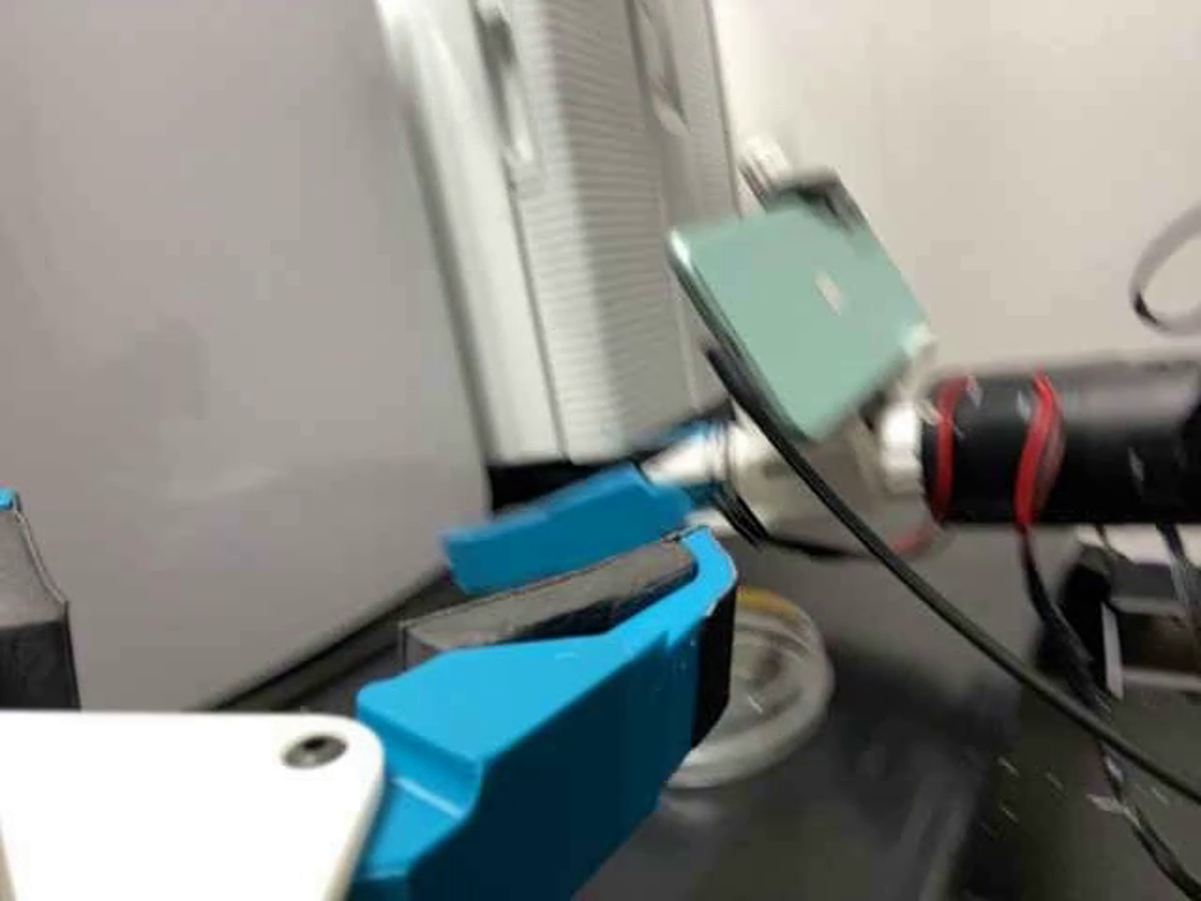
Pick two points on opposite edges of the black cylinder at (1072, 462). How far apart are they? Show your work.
Actual size ≈ 4.7 cm
Opposite edges: (1072, 366), (1072, 522)
Size in the image = 522 - 366 = 156 px
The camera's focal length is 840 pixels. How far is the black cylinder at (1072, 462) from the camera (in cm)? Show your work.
Distance from the camera = focal length · actual size / size in the image = 840 · 4.7 / 156 = 25.3 cm
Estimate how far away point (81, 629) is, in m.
0.305
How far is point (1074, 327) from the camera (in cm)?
59.6
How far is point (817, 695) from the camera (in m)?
0.258
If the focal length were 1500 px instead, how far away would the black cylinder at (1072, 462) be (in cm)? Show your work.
Distance from the camera = focal length · actual size / size in the image = 1500 · 4.7 / 156 = 45.2 cm
